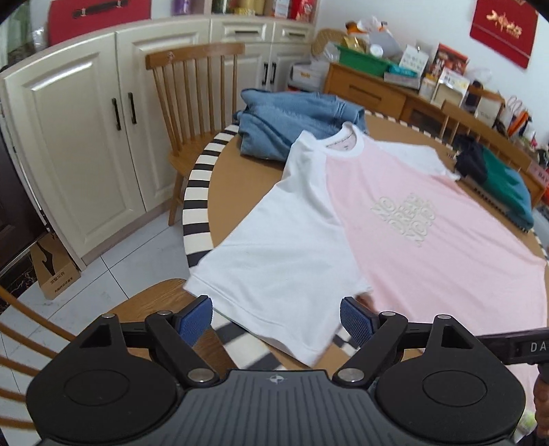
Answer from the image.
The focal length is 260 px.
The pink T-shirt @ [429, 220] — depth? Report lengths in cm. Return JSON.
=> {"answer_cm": 38.1}
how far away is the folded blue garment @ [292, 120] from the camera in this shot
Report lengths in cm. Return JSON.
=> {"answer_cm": 45.1}
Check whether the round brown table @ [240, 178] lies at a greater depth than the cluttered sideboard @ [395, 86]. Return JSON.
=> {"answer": false}
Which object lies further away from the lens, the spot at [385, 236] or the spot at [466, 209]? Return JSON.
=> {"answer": "spot at [466, 209]"}
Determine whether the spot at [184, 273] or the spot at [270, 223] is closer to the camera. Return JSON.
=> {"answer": "spot at [270, 223]"}
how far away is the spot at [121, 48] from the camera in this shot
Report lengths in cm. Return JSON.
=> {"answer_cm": 58.3}
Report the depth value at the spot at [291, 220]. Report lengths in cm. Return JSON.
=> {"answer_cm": 32.9}
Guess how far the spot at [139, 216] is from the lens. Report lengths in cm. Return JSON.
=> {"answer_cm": 112.9}
